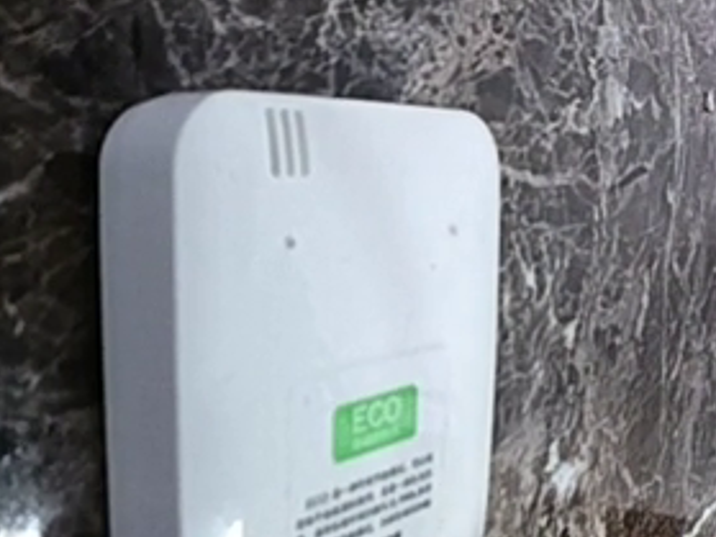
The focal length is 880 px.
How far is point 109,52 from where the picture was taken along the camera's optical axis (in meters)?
0.09

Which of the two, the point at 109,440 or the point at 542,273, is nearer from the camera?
the point at 109,440

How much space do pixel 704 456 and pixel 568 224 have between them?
0.12m

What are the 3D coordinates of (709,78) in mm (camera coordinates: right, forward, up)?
(101, 235, 53)

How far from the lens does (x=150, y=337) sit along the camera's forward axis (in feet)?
0.26

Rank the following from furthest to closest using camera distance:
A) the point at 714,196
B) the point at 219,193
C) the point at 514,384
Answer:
the point at 714,196 → the point at 514,384 → the point at 219,193

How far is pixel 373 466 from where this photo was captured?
0.10m

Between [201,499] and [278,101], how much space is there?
39 mm

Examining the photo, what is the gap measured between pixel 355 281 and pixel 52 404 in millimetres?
35

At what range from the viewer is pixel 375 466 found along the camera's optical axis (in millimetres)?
99

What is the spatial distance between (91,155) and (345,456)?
4.3 cm

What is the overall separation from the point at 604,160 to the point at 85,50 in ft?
0.40

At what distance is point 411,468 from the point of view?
105 mm

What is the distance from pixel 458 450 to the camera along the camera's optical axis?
11.1 centimetres

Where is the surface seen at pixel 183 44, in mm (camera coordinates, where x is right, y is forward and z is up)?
(-20, 99, 26)

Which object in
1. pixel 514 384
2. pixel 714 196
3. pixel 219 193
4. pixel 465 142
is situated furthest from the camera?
pixel 714 196

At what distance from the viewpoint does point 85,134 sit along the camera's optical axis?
90 mm

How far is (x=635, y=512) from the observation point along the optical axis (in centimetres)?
21.3

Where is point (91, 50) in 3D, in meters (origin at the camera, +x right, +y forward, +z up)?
(-0.028, 0.090, 0.024)

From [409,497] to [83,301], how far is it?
45mm

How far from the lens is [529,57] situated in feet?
0.52

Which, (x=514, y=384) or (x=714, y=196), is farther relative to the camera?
(x=714, y=196)
